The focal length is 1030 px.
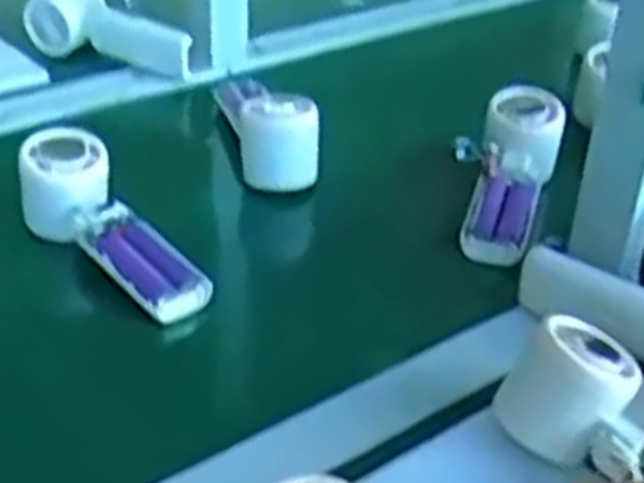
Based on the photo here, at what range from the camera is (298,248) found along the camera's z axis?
78.8 centimetres

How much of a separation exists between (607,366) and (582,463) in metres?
0.049

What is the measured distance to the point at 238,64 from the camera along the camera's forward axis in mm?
939

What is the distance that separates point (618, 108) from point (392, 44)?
68.5 cm

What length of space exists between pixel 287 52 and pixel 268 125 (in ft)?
1.994

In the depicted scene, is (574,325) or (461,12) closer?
(574,325)

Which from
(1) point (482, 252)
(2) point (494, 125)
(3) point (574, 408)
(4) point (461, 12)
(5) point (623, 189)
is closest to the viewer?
(3) point (574, 408)

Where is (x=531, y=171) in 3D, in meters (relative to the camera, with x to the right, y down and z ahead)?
(0.151, -0.050, 0.745)

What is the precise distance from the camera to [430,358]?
0.582 m

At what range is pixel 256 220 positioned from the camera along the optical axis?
782mm

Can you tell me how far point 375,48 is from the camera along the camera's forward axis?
126.4 cm

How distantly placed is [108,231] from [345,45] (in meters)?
0.702

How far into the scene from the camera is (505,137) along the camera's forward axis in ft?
2.479

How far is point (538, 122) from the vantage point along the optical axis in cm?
76.6

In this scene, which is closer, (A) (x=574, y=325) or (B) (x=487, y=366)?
(A) (x=574, y=325)

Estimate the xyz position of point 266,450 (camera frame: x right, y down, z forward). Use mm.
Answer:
(-29, 108, 531)

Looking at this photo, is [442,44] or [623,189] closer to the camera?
[623,189]

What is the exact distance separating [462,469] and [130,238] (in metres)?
0.255

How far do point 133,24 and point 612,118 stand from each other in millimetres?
463

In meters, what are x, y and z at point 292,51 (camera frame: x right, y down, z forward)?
(-0.037, -0.240, 1.314)

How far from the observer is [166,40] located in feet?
2.910

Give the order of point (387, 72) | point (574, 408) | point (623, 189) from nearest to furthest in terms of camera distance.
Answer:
point (574, 408)
point (623, 189)
point (387, 72)

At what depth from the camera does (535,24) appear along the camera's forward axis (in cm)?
107.2
